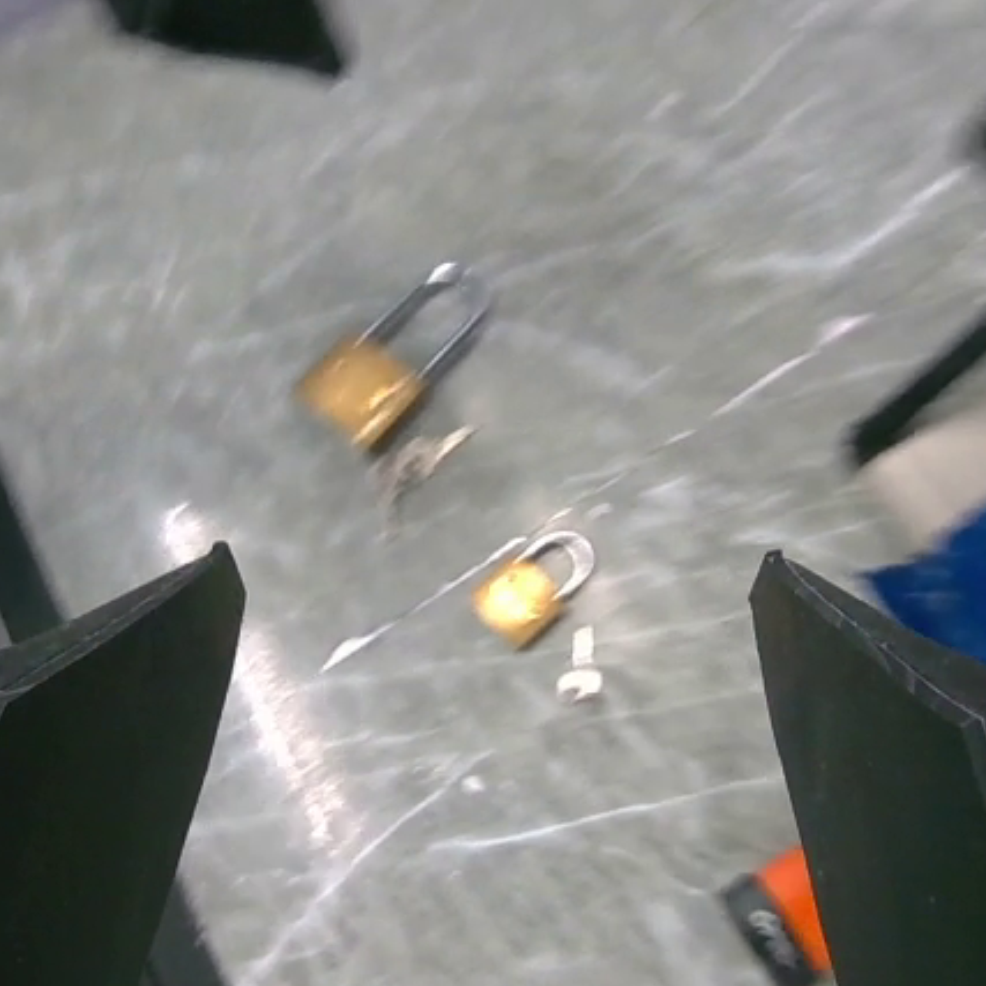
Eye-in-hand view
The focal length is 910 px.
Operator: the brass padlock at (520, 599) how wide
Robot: Roughly 1.3 inches
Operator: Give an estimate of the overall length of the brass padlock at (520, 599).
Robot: Roughly 2.5 inches
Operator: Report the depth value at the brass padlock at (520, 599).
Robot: Roughly 16.9 inches
